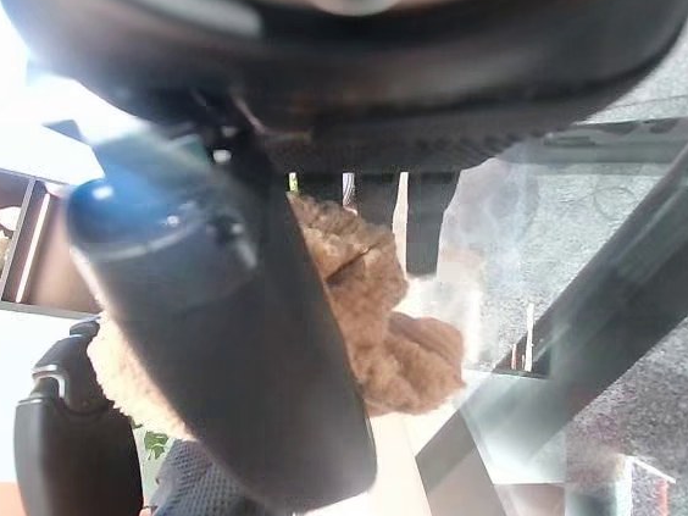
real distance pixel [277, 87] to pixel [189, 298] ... 3.2 centimetres.
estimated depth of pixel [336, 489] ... 8.3 centimetres.
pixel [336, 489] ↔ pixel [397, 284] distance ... 5.2 centimetres.
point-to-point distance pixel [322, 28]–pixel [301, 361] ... 5.0 centimetres.
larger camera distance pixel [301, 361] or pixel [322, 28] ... Pixel [301, 361].
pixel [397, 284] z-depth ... 10.0 centimetres.
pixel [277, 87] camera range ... 4.9 centimetres.
